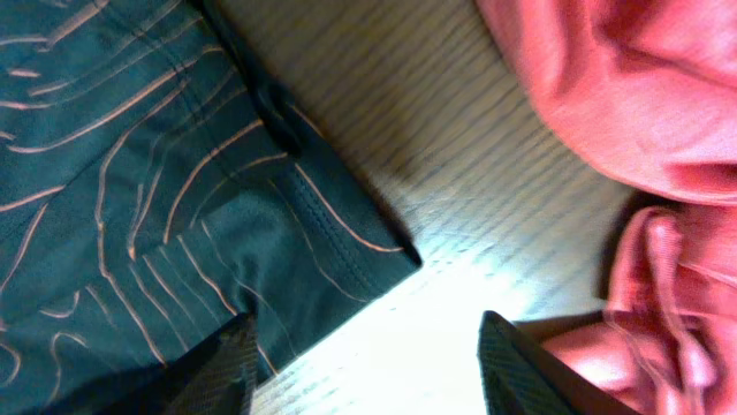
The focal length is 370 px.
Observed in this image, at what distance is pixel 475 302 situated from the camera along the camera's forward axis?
0.470ft

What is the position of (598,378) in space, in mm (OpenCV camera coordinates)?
(87, 65, 138)

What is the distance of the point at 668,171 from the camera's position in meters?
0.104

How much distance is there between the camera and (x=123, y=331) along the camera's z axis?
0.148 m

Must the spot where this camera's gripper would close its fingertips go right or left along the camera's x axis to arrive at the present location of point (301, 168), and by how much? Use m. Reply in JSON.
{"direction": "left", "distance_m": 0.021}

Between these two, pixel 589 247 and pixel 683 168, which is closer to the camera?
pixel 683 168

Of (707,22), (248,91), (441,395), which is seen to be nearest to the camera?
(707,22)

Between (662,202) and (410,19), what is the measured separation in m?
0.105

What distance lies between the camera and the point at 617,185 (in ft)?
0.427

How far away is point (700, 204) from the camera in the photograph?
111 mm

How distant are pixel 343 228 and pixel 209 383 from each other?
6.9cm

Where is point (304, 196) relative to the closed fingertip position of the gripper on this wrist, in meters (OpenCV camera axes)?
(-0.020, -0.038, 0.034)

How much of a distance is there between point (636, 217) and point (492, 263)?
0.051 m

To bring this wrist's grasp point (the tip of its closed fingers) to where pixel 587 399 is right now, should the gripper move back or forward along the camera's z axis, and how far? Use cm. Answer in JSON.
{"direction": "back", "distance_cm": 3.9}

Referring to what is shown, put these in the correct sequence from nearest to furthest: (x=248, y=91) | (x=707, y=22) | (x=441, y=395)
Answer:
1. (x=707, y=22)
2. (x=248, y=91)
3. (x=441, y=395)

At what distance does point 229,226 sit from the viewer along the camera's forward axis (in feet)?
0.444

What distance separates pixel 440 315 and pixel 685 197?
0.283ft

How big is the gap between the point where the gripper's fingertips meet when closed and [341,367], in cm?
6.6

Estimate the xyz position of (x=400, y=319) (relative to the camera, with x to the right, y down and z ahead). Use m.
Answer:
(0.014, 0.045, 0.146)

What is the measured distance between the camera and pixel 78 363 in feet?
0.501

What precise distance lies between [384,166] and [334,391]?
9.6 cm

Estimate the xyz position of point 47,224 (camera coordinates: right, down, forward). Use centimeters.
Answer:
(-11.7, 0.7, 13.7)

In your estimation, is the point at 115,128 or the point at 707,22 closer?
the point at 707,22

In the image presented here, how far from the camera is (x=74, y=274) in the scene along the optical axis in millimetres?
142

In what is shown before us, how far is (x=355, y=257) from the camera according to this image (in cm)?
13.1
